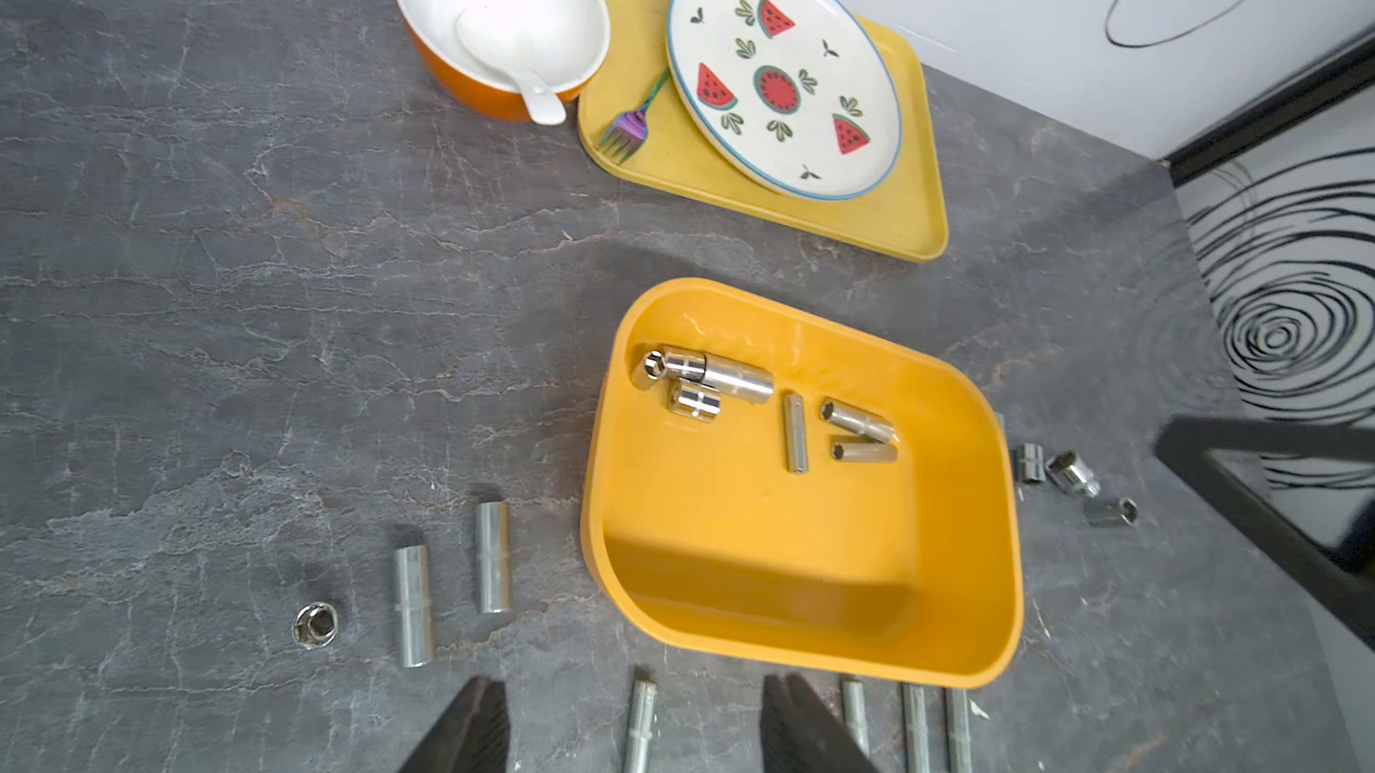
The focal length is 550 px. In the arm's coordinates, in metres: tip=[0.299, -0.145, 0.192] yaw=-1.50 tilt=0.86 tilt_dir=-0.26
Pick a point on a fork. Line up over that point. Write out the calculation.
Fork: pixel (624, 138)
Where the gripper would land: (495, 629)
Gap right in the image ≈ 0.060 m
Gap up in the image ≈ 0.278 m
Image right, in the arm's axes = (cos(yaw), sin(yaw)) = (cos(-1.50), sin(-1.50)) = (0.071, -0.997)
Image up, in the arm's axes = (-sin(yaw), cos(yaw)) = (0.997, 0.071)
Move = gap right × image right + gap up × image up = 0.060 × (0.071, -0.997) + 0.278 × (0.997, 0.071) = (0.281, -0.040) m
Target = tip + move = (0.299, -0.145) + (0.281, -0.040) = (0.580, -0.185) m
Length of the move = √(0.281² + (-0.040)²) = 0.284 m
Lined up to begin with (within 0.02 m)? 0.284 ≥ 0.02, so no
